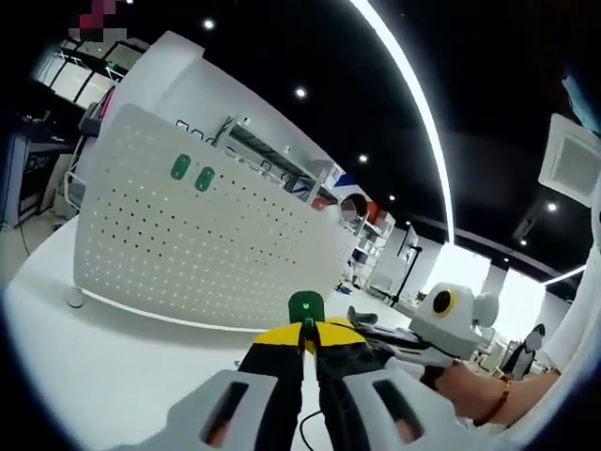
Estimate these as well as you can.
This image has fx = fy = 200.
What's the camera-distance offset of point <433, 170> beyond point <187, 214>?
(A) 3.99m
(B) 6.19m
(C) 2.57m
(C) 2.57m
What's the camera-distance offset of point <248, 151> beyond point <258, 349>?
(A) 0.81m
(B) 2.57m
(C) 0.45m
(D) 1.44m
(B) 2.57m
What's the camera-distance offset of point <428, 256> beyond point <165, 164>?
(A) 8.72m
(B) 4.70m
(B) 4.70m
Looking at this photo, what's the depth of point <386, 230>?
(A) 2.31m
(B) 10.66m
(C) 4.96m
(C) 4.96m
